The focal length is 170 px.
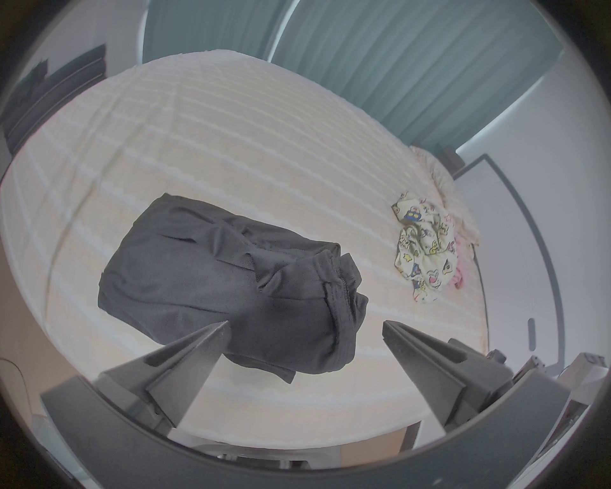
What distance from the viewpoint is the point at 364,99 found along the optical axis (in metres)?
1.019

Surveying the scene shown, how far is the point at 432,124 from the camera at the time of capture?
40.43 inches

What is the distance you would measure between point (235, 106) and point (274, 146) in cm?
19.1

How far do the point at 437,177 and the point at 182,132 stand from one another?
1.199 meters

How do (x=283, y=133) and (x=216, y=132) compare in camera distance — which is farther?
(x=283, y=133)

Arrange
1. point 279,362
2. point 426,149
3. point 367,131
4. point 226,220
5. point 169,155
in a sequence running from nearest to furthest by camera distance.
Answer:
point 279,362, point 226,220, point 169,155, point 367,131, point 426,149

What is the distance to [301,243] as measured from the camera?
240 millimetres

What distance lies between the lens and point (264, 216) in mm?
250

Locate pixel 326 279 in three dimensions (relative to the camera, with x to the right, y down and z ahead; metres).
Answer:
(0.025, 0.041, 0.193)

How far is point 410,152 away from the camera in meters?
0.908

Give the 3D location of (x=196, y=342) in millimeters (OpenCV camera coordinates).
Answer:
(-54, 48, 65)

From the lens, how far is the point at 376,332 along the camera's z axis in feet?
0.837

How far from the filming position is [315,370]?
6.59 inches

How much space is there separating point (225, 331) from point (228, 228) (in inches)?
5.00

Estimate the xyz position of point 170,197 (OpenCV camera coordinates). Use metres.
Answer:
(-0.180, -0.064, 0.179)

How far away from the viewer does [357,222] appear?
34.2 cm

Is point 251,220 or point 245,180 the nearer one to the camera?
point 251,220

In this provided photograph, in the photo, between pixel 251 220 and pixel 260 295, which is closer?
pixel 260 295

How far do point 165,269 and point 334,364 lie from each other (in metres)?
0.222

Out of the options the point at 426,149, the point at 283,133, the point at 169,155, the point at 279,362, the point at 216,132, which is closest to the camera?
the point at 279,362

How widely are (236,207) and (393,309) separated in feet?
1.115

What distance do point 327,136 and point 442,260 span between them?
0.485 m

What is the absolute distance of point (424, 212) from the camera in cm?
39.2
